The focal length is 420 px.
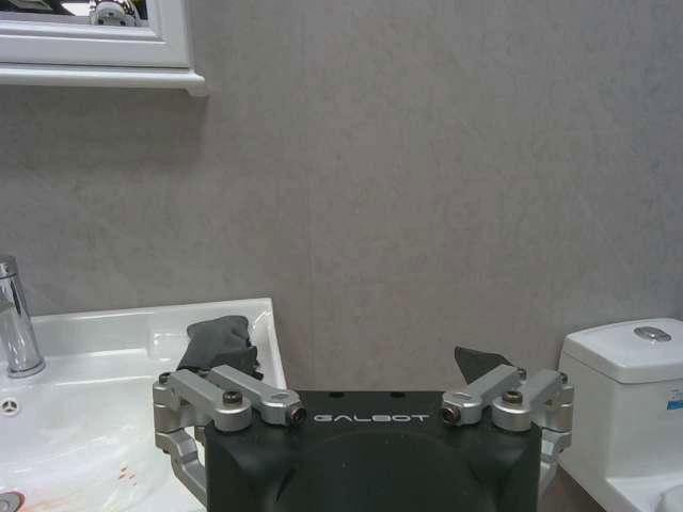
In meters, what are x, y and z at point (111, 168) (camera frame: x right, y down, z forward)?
(-0.371, -0.153, 0.689)

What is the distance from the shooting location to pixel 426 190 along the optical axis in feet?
2.69

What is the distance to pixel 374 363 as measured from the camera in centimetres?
89.4

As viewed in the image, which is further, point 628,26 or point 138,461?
point 628,26

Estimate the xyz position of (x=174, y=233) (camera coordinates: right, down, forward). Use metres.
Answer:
(-0.284, -0.047, 0.737)

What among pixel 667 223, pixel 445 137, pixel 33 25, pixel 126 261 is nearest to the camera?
pixel 33 25

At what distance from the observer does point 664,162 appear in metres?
0.92

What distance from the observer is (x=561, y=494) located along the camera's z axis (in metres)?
1.07

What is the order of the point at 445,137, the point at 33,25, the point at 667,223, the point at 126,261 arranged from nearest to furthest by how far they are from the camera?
the point at 33,25, the point at 126,261, the point at 445,137, the point at 667,223

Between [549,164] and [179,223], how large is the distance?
2.433ft

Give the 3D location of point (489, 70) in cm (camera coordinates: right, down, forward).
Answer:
(29.3, -36.1, 79.0)

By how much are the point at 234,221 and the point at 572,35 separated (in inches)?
29.41

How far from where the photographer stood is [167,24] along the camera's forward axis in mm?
561

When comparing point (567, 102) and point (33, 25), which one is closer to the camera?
point (33, 25)

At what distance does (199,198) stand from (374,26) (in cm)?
43.2

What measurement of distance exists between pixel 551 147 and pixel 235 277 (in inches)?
27.13

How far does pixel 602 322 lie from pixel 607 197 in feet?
0.97

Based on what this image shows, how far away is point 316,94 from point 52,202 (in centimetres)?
47.7

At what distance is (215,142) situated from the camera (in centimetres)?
71.6

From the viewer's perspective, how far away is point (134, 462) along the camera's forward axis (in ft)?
1.99

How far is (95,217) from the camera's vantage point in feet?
2.30

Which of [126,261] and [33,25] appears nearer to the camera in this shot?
[33,25]

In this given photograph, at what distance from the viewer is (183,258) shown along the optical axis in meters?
0.75
